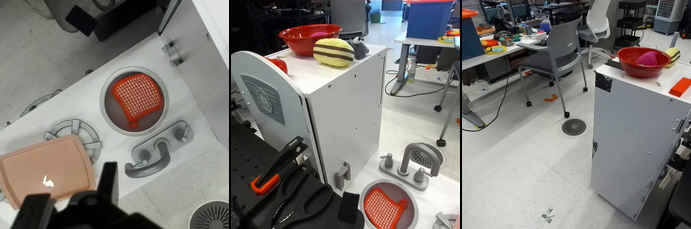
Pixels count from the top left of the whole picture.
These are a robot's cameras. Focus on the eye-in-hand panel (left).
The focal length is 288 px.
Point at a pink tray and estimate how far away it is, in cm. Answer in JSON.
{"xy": [48, 169], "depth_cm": 68.7}
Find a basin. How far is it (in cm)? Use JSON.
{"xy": [109, 113], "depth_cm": 69.1}
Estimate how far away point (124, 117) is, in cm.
72.3
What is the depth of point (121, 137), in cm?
69.9
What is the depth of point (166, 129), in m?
0.696
